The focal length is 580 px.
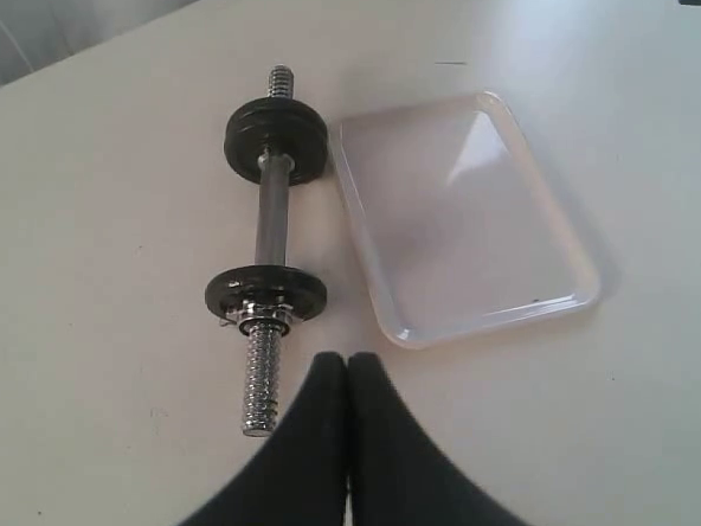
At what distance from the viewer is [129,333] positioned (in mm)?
483

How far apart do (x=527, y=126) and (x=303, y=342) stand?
326 millimetres

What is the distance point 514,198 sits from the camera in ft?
1.782

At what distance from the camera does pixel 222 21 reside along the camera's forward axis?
69.7 cm

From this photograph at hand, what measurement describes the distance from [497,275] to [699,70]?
1.197 ft

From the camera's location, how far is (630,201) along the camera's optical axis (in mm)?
545

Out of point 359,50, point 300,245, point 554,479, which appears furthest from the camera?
point 359,50

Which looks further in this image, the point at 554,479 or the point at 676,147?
the point at 676,147

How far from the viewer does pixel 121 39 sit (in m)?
0.685

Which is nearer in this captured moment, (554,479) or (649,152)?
(554,479)

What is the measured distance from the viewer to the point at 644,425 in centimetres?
43.4

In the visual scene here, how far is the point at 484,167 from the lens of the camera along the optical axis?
0.564 m

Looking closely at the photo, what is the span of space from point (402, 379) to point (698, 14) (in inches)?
23.14

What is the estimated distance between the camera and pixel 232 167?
53.7 centimetres

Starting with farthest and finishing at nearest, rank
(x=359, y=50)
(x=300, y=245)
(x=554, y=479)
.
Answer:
(x=359, y=50), (x=300, y=245), (x=554, y=479)

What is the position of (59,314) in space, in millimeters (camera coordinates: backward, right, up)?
(-493, -246, -43)

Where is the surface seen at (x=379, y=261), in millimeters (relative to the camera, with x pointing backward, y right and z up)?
(-507, 25, 2)

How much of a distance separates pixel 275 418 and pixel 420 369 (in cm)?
12.2

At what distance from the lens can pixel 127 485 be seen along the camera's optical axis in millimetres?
420

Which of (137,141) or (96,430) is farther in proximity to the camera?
(137,141)

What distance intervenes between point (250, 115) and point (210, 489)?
0.295m

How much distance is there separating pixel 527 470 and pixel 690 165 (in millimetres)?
346

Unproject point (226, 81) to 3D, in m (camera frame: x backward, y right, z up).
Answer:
(-0.642, -0.138, 0.203)
